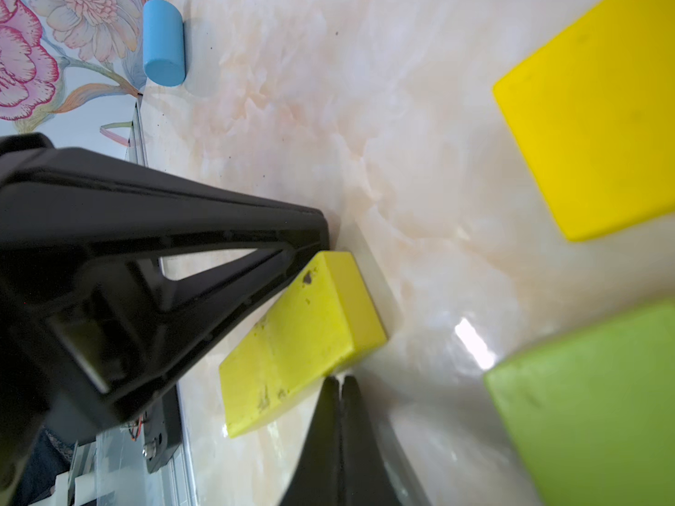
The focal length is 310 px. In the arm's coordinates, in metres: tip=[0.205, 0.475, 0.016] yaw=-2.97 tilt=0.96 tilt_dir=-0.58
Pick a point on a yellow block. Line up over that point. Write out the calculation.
Yellow block: at (647, 110)
Where the gripper would land: (355, 397)
Gap right in the picture: about 0.072 m
Gap up in the picture: about 0.058 m
Picture right, in the arm's axes = (cos(yaw), sin(yaw)) = (cos(-2.97), sin(-2.97)) = (-0.985, -0.171)
Picture up, in the arm's axes = (-sin(yaw), cos(yaw)) = (0.171, -0.985)
Move = gap right * picture right + gap up * picture up = 0.072 * (-0.985, -0.171) + 0.058 * (0.171, -0.985) = (-0.061, -0.069) m
Target = tip + move = (0.205, 0.475) + (-0.061, -0.069) = (0.144, 0.406) m
Length of the move = sqrt((-0.061)^2 + (-0.069)^2) = 0.092 m
Already lined up (within 0.02 m)? 0.092 >= 0.02, so no
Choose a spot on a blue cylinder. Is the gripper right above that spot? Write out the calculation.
Blue cylinder: at (163, 20)
Where the gripper would land: (355, 397)
Gap right in the picture: about -0.190 m
Gap up in the picture: about 0.219 m
Picture right, in the arm's axes = (cos(yaw), sin(yaw)) = (cos(-2.97), sin(-2.97)) = (-0.985, -0.171)
Picture up, in the arm's axes = (-sin(yaw), cos(yaw)) = (0.171, -0.985)
Move = gap right * picture right + gap up * picture up = -0.190 * (-0.985, -0.171) + 0.219 * (0.171, -0.985) = (0.225, -0.183) m
Target = tip + move = (0.205, 0.475) + (0.225, -0.183) = (0.430, 0.292) m
Length of the move = sqrt(0.225^2 + (-0.183)^2) = 0.290 m
Lined up (within 0.02 m)? 0.290 >= 0.02, so no
